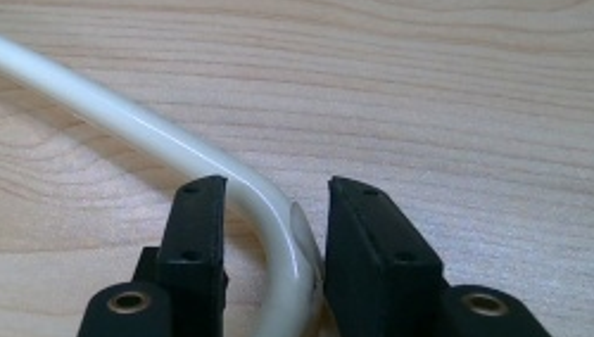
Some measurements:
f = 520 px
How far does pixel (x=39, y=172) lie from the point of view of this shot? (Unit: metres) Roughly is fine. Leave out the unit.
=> 0.14
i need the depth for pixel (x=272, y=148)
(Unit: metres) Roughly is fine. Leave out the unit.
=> 0.14
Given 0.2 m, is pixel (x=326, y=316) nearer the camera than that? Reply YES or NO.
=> YES
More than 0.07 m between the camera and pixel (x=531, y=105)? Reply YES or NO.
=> YES
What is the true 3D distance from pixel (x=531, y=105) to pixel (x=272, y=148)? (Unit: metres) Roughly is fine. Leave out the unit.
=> 0.07
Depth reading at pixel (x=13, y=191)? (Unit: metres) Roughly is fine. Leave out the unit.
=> 0.13
